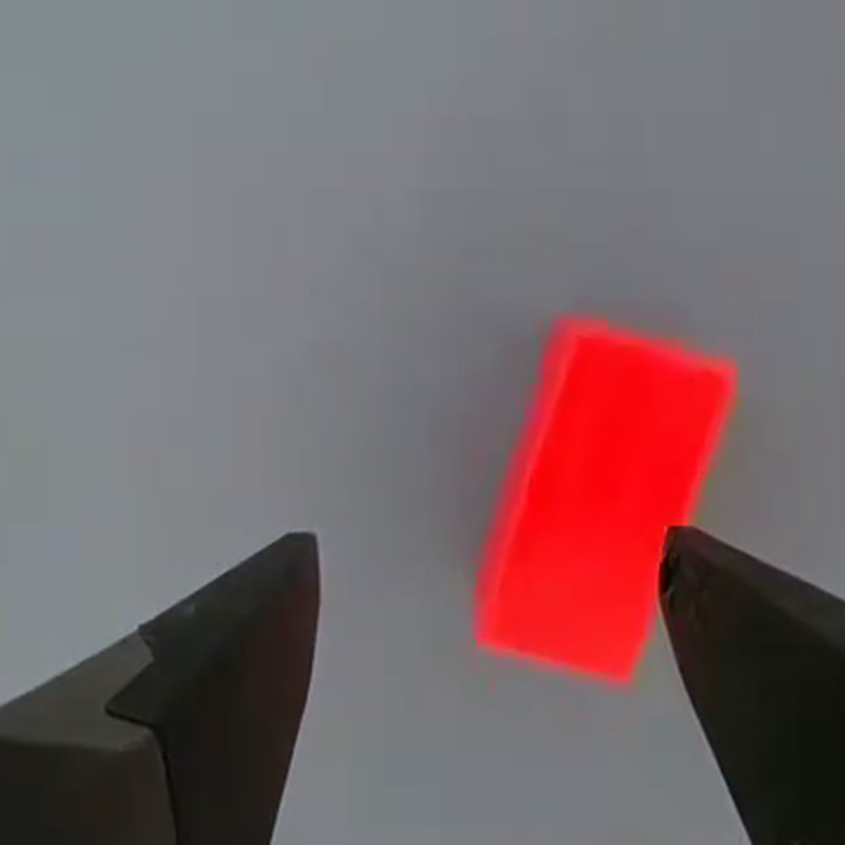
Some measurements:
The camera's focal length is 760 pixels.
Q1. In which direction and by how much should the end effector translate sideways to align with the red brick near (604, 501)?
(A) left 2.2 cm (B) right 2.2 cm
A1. B

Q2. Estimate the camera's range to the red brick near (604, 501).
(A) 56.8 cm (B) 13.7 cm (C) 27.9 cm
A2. B

